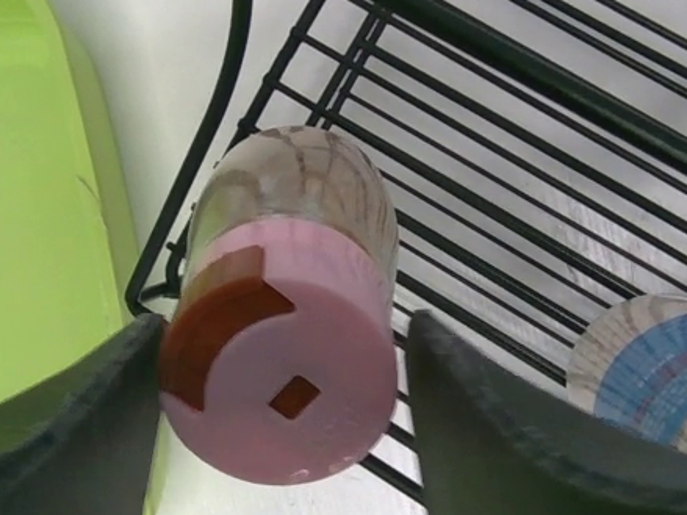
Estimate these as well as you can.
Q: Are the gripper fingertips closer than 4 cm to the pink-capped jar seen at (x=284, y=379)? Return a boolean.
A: true
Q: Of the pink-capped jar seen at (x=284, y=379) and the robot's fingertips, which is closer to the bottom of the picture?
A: the pink-capped jar seen at (x=284, y=379)
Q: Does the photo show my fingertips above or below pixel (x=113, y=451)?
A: above
